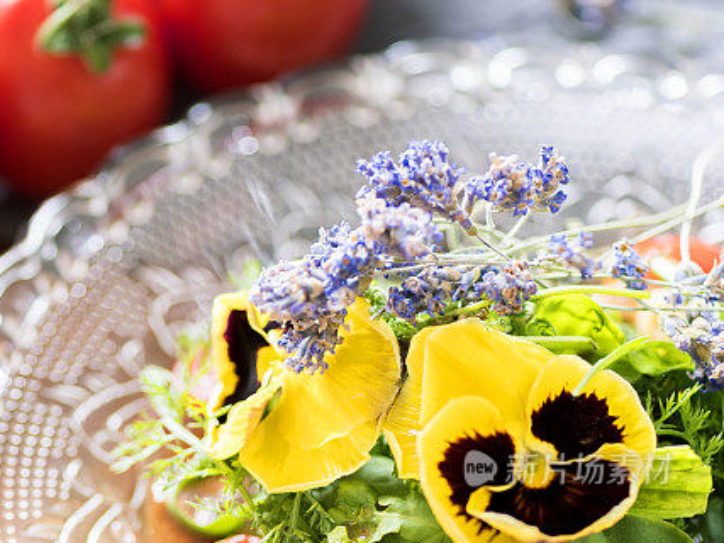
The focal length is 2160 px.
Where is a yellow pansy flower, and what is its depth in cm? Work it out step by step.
Pixel: (516, 440)
Edge pixels: (400, 392), (634, 491)
Span in the image = √((634 − 400)² + (491 − 392)²) = 254 px
Real span ≈ 4.0 cm
Depth = focal length × real span / span in the image = 2160 × 4.0 / 254 = 34.0 cm
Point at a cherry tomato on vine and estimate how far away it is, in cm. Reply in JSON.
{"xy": [58, 87], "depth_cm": 47.3}
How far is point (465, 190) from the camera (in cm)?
34.5
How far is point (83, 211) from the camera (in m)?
0.45
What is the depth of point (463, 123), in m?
0.47
